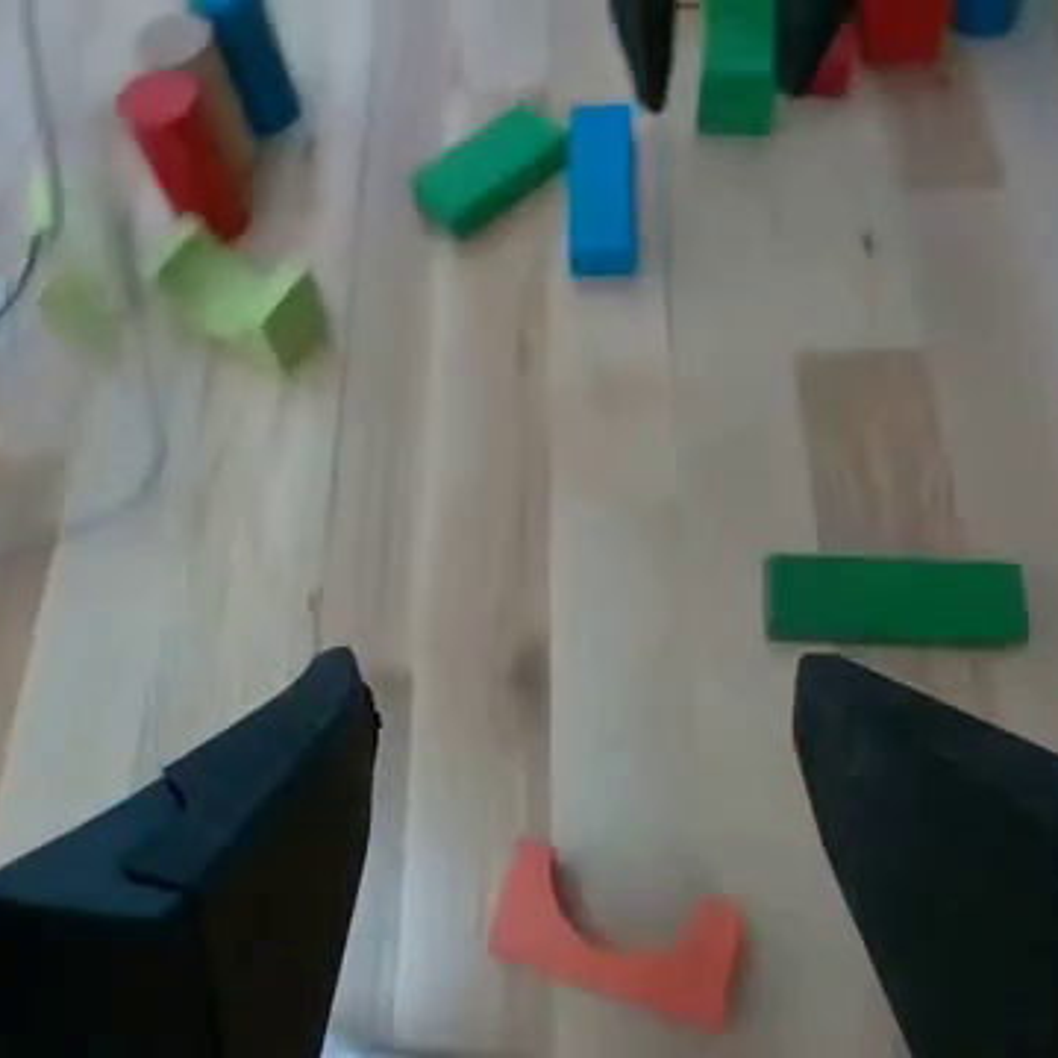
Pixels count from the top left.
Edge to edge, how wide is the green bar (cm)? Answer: 2.7cm
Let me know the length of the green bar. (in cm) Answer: 7.6cm
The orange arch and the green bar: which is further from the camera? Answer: the green bar
